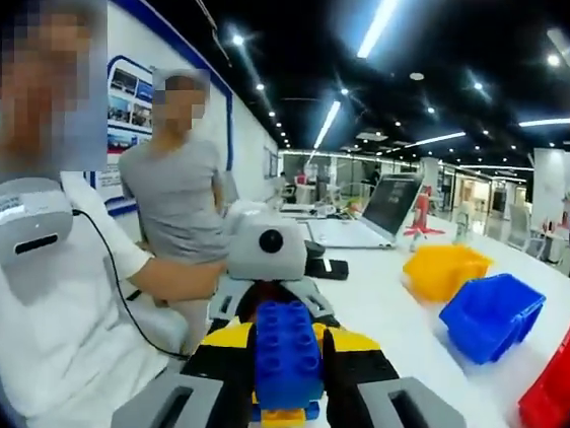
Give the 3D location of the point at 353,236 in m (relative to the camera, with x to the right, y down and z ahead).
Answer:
(0.227, 0.074, 0.683)

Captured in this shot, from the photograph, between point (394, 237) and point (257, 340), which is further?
point (394, 237)

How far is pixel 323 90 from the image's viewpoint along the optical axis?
353.3 cm

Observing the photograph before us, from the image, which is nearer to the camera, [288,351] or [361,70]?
[288,351]

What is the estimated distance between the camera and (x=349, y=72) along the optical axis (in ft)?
8.99

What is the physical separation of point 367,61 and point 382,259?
3064mm

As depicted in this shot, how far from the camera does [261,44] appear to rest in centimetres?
219.8

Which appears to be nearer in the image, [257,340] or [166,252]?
[257,340]

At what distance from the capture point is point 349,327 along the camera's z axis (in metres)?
0.26

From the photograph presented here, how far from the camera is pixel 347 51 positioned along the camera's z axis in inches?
86.18

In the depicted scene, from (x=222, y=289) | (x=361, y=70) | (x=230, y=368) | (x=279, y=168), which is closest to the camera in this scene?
(x=230, y=368)

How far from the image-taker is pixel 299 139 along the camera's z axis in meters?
5.71

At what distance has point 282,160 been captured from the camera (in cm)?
627.0

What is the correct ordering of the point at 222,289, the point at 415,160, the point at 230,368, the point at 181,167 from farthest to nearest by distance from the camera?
the point at 415,160 → the point at 181,167 → the point at 222,289 → the point at 230,368

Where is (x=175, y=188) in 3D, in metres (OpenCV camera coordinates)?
(-0.401, -0.100, 0.715)

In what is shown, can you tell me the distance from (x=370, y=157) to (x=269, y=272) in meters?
5.74

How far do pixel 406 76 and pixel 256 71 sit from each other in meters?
2.38

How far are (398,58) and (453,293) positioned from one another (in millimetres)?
3102

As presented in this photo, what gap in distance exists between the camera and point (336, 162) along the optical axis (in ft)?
18.27

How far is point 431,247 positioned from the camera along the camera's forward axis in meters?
0.37

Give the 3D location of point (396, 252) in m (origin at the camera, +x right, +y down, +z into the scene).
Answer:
(0.328, 0.109, 0.567)

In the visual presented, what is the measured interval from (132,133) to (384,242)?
175.7 centimetres

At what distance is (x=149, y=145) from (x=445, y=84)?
3747mm
